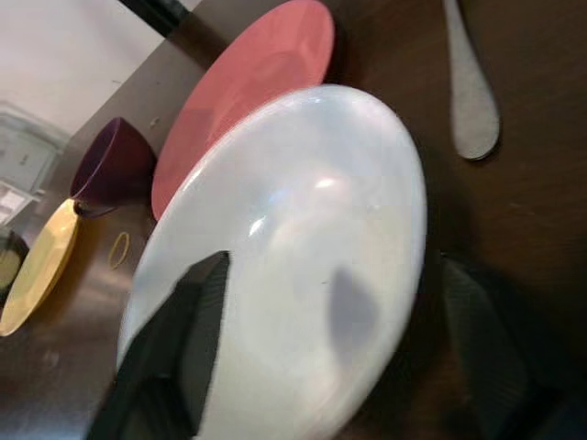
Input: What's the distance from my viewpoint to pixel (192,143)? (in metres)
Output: Roughly 0.348 metres.
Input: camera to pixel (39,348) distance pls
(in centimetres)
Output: Roughly 41.3 centimetres.
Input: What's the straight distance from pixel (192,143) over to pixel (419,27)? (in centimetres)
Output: Roughly 22.1 centimetres.
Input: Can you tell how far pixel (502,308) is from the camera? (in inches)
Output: Roughly 3.0 inches.
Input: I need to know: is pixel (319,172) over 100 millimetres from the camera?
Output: Yep.
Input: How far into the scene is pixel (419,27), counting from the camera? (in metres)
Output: Roughly 0.207 metres.
